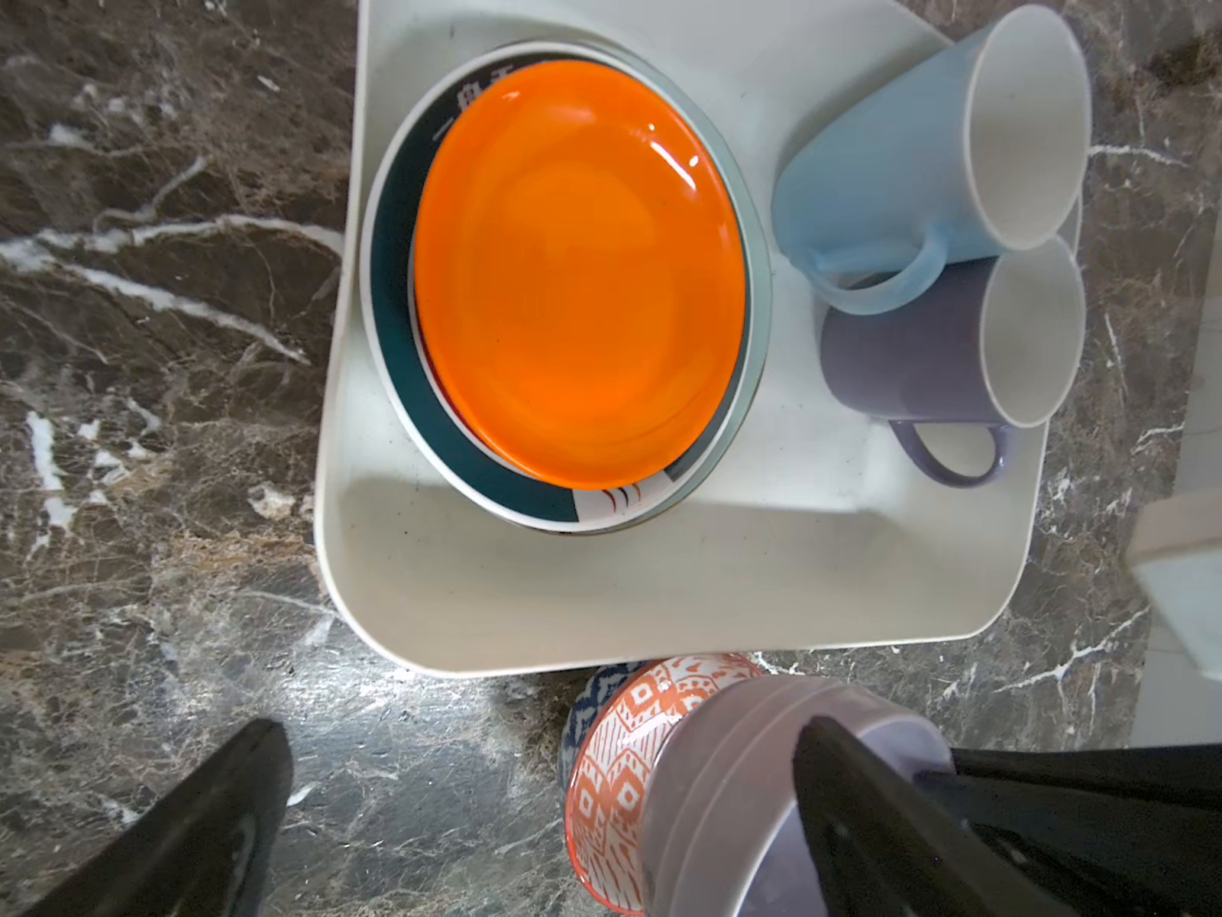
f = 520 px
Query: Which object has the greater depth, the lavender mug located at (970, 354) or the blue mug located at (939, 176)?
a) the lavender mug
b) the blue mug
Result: a
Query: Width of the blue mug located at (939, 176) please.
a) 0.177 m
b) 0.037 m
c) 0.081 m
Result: c
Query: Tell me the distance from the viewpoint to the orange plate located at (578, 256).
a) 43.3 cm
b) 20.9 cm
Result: b
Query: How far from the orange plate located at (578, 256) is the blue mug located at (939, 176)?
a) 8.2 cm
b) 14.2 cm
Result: b
